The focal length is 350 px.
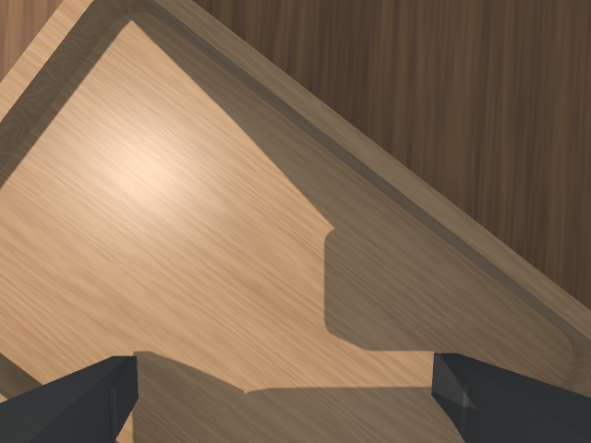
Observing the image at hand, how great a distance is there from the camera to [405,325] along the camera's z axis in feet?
0.435

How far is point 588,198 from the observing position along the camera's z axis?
0.463 feet

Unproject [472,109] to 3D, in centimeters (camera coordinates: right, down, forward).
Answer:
(6.5, -4.2, 13.7)

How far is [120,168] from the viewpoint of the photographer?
12.2cm

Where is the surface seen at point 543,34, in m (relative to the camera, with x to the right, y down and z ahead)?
(0.091, -0.069, 0.139)

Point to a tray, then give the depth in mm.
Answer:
(210, 249), 126 mm

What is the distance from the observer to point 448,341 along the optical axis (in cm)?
13.4

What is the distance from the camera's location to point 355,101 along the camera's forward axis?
0.133 meters

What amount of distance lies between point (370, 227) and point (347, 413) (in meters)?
0.069

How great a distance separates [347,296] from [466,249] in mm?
43

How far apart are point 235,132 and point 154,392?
0.099 metres

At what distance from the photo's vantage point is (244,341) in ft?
0.418

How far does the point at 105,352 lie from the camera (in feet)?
0.403

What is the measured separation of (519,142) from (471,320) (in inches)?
2.69

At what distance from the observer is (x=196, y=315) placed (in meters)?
0.126
